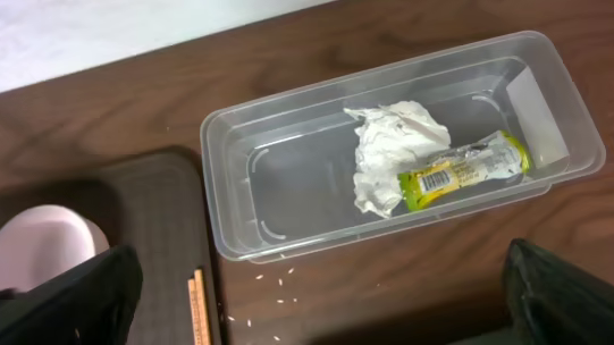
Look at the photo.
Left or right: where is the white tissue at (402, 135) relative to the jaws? right
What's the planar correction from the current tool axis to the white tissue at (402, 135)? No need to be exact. right 9 centimeters, down 8 centimeters
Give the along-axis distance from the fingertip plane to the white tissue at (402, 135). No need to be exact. approx. 27 centimeters
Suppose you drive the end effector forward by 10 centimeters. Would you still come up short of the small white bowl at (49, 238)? yes
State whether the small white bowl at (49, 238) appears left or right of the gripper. left
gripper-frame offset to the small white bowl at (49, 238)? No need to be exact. left 29 centimeters, down 19 centimeters, forward 24 centimeters
